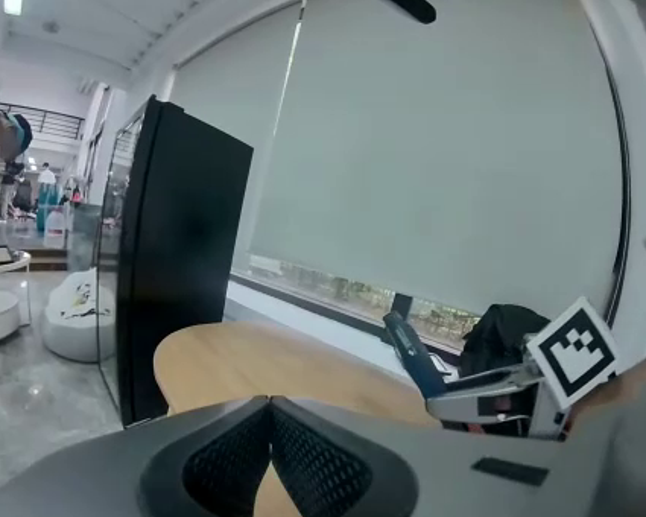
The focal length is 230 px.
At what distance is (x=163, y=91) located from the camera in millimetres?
1886

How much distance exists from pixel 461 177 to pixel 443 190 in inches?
3.69

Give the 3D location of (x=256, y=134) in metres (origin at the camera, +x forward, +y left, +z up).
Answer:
(1.303, 0.377, 0.773)

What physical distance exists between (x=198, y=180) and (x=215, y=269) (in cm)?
30.2

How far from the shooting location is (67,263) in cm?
157.8

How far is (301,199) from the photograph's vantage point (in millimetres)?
1157

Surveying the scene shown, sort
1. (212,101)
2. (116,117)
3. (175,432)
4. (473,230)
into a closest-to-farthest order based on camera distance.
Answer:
(175,432)
(473,230)
(212,101)
(116,117)

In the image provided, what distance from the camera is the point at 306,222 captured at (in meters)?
1.14

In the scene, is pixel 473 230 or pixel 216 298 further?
pixel 473 230

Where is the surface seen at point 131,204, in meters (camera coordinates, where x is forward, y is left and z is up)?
(0.453, 0.472, 0.154)

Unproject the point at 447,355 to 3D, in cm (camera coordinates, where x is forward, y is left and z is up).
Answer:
(95.1, -57.0, -40.8)

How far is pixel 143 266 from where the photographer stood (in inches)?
19.76

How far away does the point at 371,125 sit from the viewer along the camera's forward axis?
3.385ft

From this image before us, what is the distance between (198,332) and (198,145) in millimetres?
542

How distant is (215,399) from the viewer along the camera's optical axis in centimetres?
31.1

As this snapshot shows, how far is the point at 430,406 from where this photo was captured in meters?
0.21

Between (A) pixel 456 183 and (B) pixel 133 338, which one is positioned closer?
(B) pixel 133 338

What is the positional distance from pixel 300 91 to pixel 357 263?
3.312 ft

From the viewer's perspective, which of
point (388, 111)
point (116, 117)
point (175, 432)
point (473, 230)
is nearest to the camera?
point (175, 432)

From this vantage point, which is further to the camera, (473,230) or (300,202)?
(300,202)

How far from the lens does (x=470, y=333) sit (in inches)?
31.88

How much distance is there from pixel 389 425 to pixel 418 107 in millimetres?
1213

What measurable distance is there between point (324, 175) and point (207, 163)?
61.6cm
